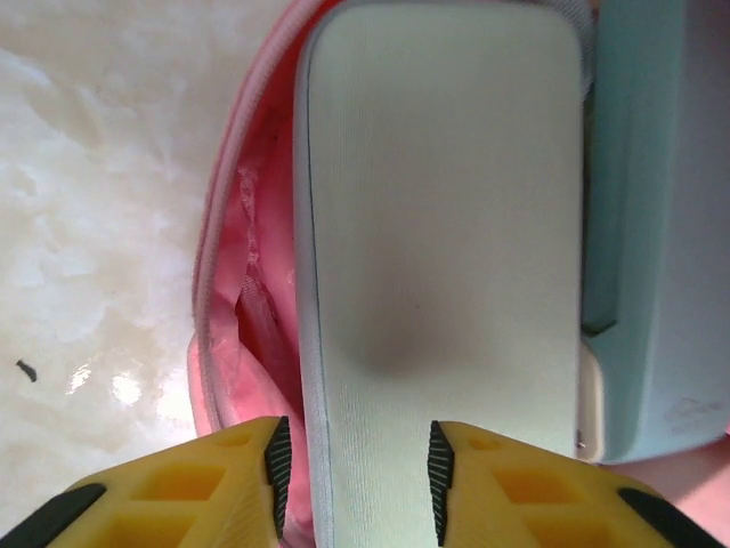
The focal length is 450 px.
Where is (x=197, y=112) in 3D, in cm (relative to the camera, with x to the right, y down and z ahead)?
(-6.0, -6.2, 16.7)

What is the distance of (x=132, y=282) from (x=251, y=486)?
0.135 meters

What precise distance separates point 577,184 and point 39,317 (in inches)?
7.68

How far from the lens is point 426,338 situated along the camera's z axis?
119 mm

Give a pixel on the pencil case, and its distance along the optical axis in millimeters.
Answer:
(439, 228), 117 millimeters

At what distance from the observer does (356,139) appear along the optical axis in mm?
111

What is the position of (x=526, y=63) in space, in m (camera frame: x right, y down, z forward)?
(0.044, -0.056, 0.117)

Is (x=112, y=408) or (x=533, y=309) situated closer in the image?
(x=533, y=309)

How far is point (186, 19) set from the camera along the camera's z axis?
16.1 cm

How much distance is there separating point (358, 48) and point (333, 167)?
30mm

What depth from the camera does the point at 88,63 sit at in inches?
6.24

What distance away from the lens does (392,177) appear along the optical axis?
0.113 meters

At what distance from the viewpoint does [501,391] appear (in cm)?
12.5

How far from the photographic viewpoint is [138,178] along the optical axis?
0.553 feet

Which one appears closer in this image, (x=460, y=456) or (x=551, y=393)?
(x=460, y=456)

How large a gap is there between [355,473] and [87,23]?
0.572 ft

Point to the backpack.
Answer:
(218, 287)

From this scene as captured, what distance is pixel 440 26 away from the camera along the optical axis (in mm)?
112

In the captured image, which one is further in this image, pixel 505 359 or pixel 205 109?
pixel 205 109
